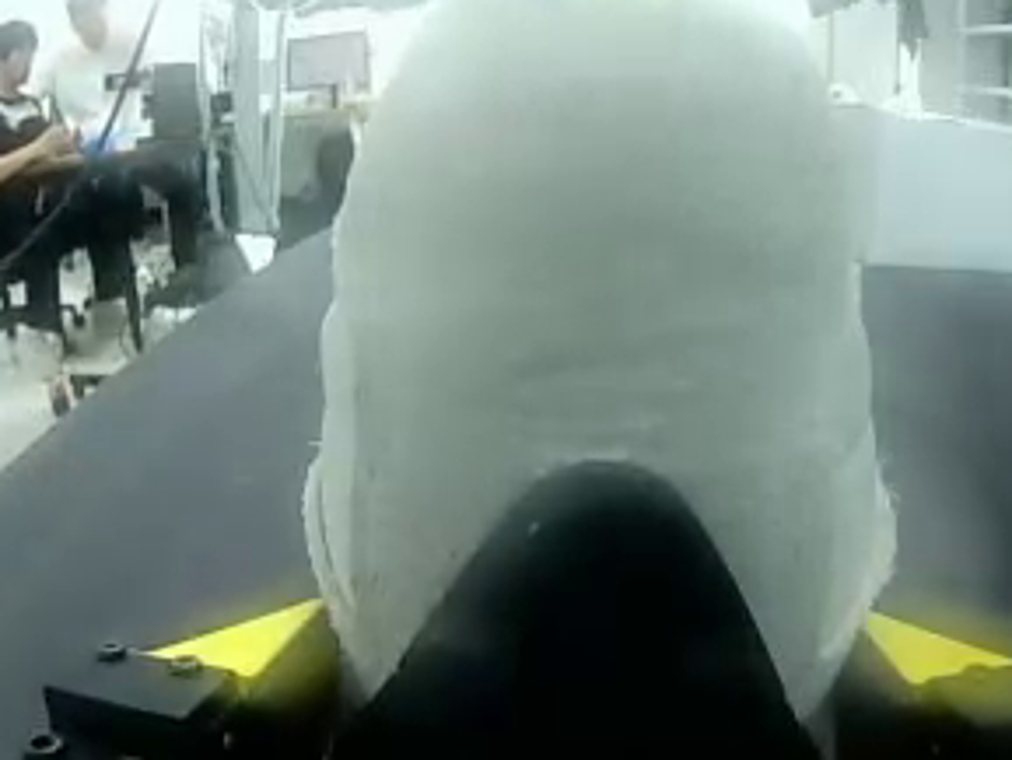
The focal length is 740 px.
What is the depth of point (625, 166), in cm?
7.1
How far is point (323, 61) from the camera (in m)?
3.764
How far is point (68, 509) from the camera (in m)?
0.176
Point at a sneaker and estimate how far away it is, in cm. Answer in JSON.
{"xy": [597, 278], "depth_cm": 7.3}
